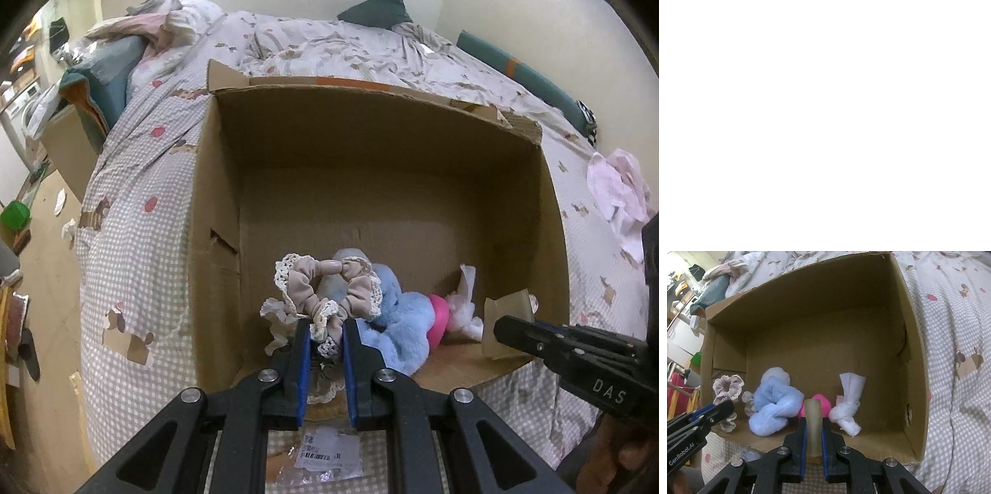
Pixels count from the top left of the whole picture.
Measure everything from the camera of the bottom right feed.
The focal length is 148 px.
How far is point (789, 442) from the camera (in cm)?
8.8
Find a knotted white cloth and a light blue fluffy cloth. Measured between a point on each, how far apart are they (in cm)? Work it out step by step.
Knotted white cloth: at (848, 408), depth ≈ 17.2 cm
Light blue fluffy cloth: at (774, 408), depth ≈ 16.8 cm
Offset in the image plane ≈ 8.7 cm
Depth offset = 17.2 − 16.8 = 0.4 cm
Total distance = √(offset in the image plane² + depth offset²) = √(8.7² + 0.4²) = 8.7 cm
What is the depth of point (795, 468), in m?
0.07
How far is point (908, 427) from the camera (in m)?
0.12
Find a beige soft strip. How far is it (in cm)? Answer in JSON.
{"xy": [813, 419], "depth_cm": 11.7}
